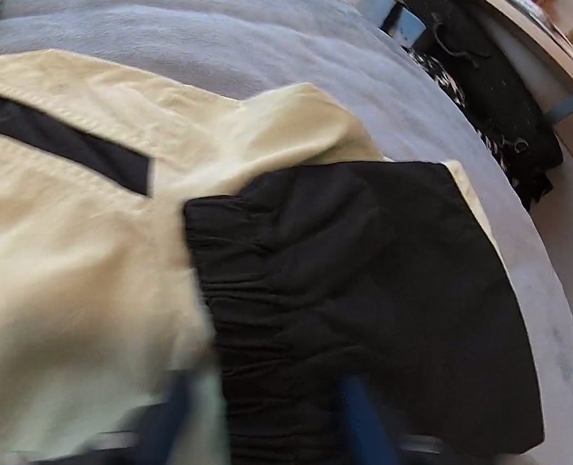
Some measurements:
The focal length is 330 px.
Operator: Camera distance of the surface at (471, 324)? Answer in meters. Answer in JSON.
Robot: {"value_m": 0.151}
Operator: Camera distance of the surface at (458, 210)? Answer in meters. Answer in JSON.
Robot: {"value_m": 0.187}
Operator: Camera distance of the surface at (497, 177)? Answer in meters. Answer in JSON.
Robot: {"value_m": 0.367}
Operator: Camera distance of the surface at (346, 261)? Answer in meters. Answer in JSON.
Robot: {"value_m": 0.132}
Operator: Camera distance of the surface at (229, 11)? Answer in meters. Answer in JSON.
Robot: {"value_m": 0.302}
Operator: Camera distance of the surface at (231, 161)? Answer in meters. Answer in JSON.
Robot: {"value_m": 0.149}
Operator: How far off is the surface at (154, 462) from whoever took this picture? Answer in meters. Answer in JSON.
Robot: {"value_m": 0.061}
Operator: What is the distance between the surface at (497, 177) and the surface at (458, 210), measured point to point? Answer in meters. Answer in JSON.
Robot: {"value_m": 0.255}
